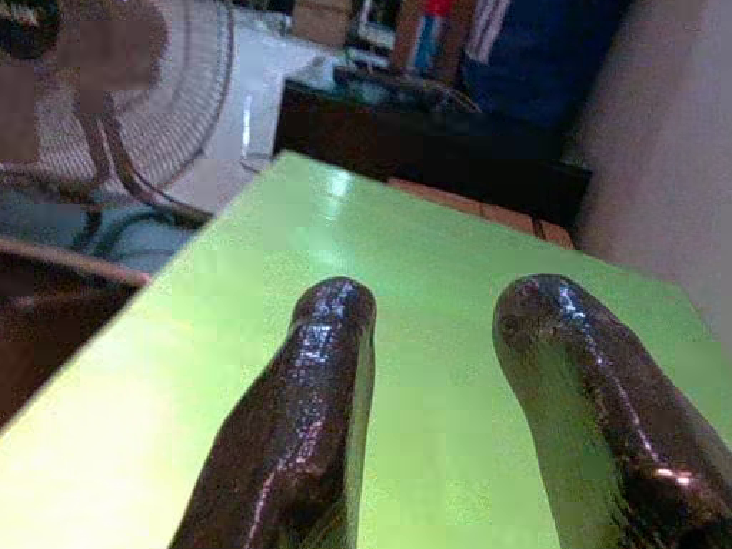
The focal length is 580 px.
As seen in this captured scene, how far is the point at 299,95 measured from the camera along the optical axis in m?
0.93

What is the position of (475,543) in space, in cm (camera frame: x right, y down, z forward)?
(5.1, 12.6, 26.7)

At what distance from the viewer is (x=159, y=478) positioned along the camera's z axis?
254 mm

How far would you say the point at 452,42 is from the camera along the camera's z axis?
47.52 inches

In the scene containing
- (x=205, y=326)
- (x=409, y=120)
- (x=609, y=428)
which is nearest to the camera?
(x=609, y=428)

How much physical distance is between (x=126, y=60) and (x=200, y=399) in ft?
1.94

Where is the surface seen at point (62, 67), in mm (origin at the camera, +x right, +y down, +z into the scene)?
(-375, -255, 725)

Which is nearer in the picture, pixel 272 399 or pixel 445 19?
pixel 272 399

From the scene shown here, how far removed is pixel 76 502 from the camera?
9.25 inches

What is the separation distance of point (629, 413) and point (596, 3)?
1.13 m

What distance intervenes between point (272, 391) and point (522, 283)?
50mm

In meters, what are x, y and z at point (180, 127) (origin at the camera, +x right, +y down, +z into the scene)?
(-0.239, -0.189, 0.751)

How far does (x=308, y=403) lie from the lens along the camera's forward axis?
0.07 m

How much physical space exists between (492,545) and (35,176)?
33.23 inches

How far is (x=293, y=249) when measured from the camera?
45.8 centimetres

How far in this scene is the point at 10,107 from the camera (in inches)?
30.48

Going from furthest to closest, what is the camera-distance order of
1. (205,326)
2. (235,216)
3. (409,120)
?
1. (409,120)
2. (235,216)
3. (205,326)

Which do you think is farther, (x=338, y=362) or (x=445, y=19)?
(x=445, y=19)

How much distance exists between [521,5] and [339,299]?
43.13 inches

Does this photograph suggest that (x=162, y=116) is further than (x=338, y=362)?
Yes

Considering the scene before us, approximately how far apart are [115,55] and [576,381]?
2.593 ft

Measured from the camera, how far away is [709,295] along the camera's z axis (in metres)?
0.57

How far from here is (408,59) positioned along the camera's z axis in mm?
1247
